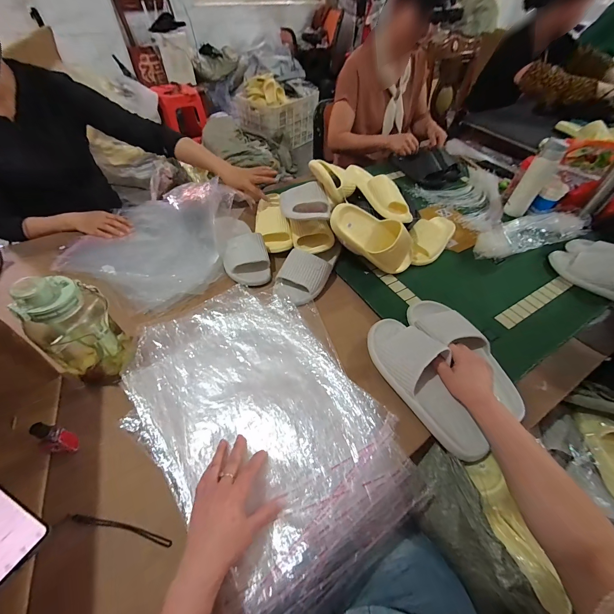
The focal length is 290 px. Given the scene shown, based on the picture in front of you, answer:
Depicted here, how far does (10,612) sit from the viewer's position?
334 mm

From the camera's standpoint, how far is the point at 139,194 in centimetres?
222.6

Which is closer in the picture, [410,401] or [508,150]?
[410,401]

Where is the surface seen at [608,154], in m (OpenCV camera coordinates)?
(0.931, -0.471, 0.884)

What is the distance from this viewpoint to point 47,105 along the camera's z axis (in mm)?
751

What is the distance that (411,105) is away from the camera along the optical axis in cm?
126.0

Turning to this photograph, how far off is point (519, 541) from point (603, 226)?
1.023 m

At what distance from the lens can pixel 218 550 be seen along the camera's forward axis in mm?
327

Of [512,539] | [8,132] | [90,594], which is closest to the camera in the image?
[90,594]

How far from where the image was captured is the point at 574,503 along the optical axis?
35.5cm

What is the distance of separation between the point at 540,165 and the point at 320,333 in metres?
0.872

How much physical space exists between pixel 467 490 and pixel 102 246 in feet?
3.188

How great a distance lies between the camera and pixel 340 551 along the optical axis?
15.47 inches

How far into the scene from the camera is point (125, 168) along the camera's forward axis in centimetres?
207.7

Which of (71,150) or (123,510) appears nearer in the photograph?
(123,510)

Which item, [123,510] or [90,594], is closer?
[90,594]

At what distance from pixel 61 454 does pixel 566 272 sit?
1158mm

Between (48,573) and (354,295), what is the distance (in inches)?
26.35

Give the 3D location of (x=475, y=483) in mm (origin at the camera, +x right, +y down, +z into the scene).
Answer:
(266, 279, 452)

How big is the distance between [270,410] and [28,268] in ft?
2.347

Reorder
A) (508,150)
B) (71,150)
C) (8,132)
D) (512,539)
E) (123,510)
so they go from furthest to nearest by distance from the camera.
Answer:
1. (508,150)
2. (71,150)
3. (8,132)
4. (512,539)
5. (123,510)

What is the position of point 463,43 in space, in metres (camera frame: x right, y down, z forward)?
(0.953, -1.603, 1.743)

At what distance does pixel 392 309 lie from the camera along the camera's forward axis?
2.173 ft
